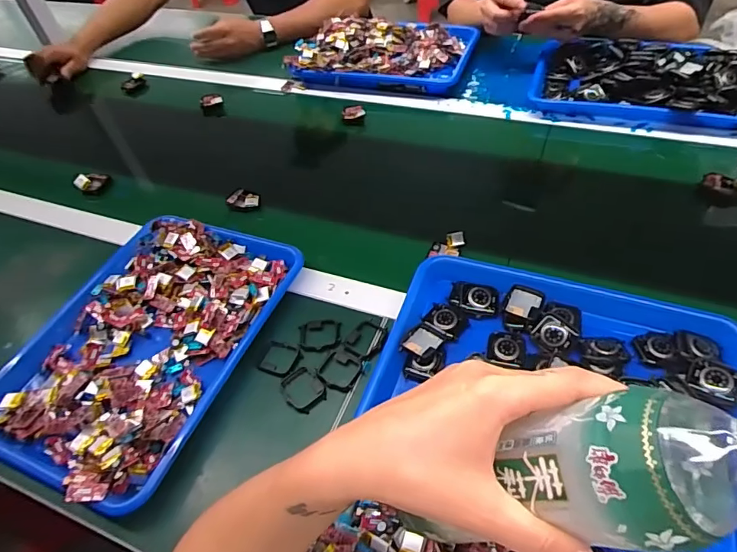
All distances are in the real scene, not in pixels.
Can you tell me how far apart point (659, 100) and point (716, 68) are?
9.5 cm

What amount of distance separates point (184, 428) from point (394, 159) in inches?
22.97

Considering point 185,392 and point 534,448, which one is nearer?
point 534,448

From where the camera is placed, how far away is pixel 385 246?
2.910ft

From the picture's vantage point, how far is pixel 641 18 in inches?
32.69

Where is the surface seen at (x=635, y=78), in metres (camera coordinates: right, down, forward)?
(0.426, -0.315, 0.745)

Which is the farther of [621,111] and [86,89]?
[86,89]

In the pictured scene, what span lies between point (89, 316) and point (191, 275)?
0.429ft

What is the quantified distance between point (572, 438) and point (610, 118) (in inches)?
27.13

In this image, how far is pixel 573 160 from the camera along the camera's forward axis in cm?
76.5

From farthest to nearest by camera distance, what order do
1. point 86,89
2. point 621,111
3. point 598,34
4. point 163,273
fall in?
point 86,89
point 598,34
point 621,111
point 163,273

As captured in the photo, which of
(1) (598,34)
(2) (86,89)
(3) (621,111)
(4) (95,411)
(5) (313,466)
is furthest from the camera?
(2) (86,89)

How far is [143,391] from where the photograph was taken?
527 millimetres

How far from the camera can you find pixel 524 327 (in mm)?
483

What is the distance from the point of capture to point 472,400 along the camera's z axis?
0.742ft

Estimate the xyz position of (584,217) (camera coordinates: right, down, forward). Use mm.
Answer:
(558, -152, 1213)

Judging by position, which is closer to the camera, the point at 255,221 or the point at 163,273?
the point at 163,273

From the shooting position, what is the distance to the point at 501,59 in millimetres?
946

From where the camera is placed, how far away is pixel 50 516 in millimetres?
1095

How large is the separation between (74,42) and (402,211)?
3.227ft

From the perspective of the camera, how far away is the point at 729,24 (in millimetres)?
816

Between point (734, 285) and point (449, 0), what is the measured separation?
1449 millimetres

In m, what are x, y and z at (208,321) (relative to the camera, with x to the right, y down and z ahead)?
(-0.183, 0.052, 0.557)
